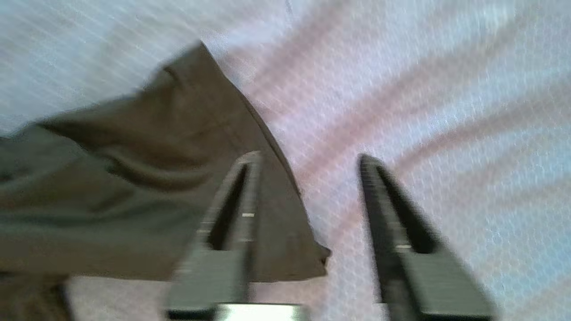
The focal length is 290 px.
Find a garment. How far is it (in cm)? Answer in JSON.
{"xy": [113, 168], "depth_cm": 18.5}
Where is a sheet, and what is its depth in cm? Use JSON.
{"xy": [421, 83], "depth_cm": 21.5}
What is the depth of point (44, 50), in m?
0.19
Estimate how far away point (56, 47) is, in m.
0.19
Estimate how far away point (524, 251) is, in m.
0.22
